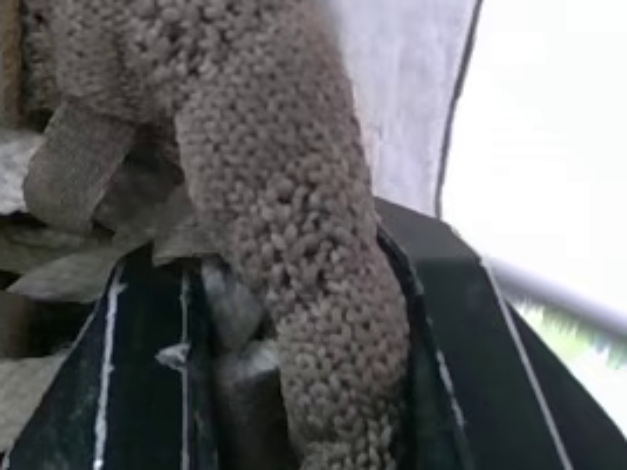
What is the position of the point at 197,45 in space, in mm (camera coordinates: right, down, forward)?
(-9, -14, 67)

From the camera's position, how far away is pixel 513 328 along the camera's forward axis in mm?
73

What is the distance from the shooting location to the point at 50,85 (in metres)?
0.075

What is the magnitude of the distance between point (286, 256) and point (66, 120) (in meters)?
0.023

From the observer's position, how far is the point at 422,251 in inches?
3.16

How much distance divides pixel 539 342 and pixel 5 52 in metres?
0.048

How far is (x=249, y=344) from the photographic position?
0.074 m

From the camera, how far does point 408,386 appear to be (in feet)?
0.232

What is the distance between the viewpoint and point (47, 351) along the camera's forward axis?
0.099 metres

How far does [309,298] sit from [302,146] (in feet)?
0.037

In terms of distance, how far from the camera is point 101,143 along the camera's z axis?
0.251ft

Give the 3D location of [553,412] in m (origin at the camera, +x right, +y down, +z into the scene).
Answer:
(0.016, 0.012, 0.067)

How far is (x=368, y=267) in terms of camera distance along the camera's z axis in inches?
2.77

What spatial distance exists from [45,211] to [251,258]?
2.3 centimetres

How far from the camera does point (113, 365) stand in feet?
0.225

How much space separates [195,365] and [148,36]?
2.5cm

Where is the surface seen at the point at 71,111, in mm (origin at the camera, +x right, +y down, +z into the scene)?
(-20, -10, 75)

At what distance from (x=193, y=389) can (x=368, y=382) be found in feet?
0.042
